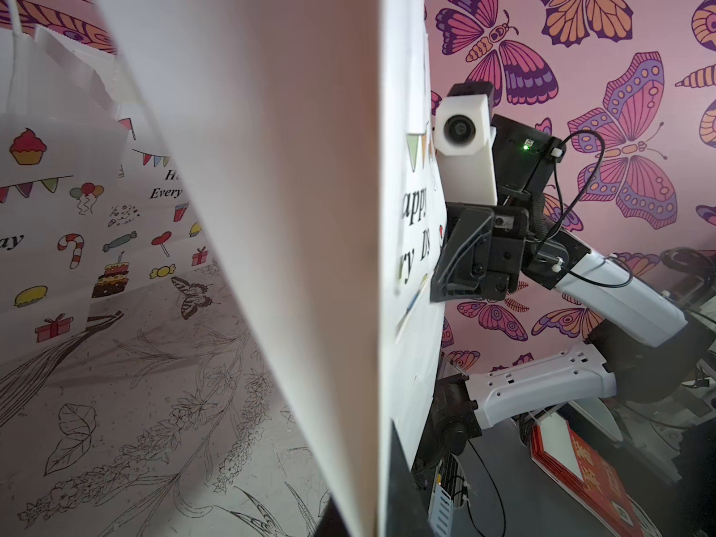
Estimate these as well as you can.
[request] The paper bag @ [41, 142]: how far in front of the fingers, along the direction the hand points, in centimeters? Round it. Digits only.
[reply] 18
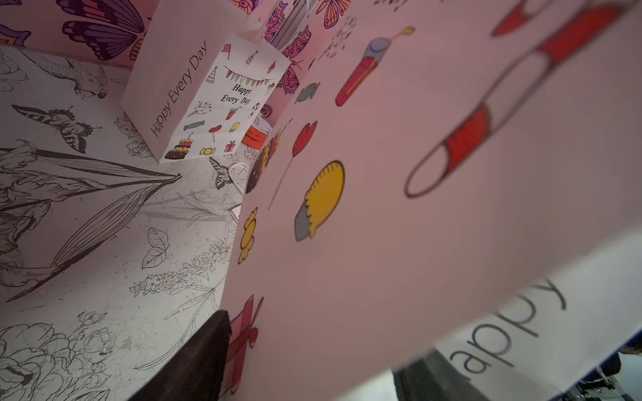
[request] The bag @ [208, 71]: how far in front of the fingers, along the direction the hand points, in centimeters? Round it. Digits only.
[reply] 32
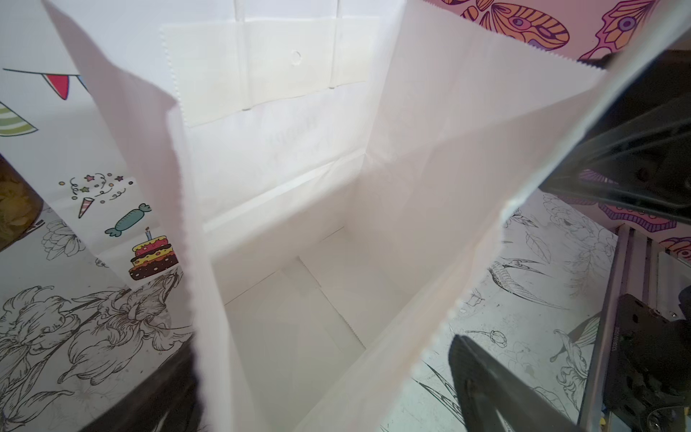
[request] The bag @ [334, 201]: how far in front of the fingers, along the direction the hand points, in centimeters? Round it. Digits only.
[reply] 21
